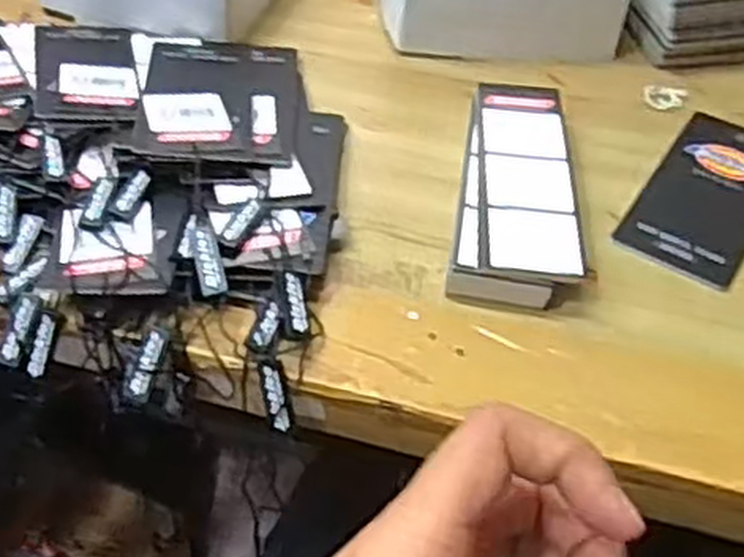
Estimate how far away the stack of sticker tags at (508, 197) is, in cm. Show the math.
Edge pixels: (543, 88), (512, 308)
Actual span ≈ 9.5 cm
Apparent span = √((543 - 512)² + (308 - 88)²) = 222 px
Focal length ≈ 970 px
Depth = focal length × actual span / apparent span = 970 × 9.5 / 222 = 41.5 cm
